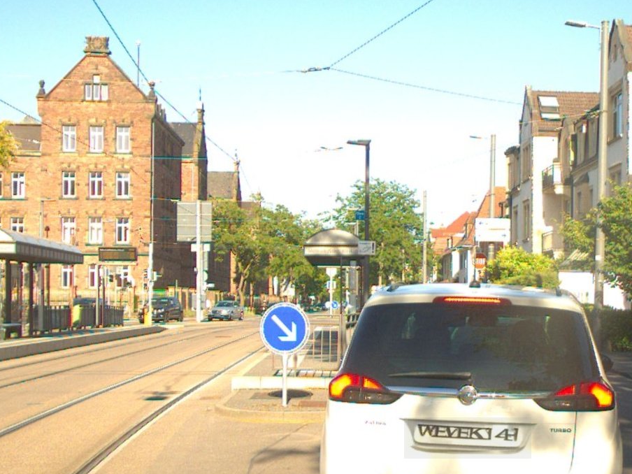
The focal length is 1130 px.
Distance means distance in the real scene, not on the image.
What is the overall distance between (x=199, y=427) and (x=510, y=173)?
208 ft

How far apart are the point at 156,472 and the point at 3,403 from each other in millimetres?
7638

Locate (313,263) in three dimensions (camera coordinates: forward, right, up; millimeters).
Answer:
(38604, -62, -880)

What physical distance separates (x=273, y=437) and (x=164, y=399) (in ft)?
17.2

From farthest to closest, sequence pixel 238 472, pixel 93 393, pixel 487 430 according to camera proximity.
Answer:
pixel 93 393, pixel 238 472, pixel 487 430

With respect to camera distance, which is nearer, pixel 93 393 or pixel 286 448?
pixel 286 448

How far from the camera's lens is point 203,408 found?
52.6 feet

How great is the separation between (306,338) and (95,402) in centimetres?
410

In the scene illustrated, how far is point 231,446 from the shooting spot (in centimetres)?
1198

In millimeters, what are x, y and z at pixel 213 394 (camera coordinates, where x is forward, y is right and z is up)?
(18455, -1659, -2443)

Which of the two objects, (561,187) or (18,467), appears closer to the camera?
(18,467)

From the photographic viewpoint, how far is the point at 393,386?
626 centimetres

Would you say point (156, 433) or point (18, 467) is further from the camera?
point (156, 433)

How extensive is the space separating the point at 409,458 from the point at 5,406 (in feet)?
38.1

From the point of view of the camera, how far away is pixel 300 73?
2166 cm

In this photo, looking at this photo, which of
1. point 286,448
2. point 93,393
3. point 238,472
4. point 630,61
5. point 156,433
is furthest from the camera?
point 630,61

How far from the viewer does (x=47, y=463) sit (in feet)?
35.3

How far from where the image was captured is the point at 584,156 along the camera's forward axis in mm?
60878

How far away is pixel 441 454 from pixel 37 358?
2499 cm

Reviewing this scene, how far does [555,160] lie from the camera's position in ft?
207

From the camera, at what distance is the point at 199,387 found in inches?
792

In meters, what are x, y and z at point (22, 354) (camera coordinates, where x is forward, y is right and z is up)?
(29.93, -7.58, -2.93)

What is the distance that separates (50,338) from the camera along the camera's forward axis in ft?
120
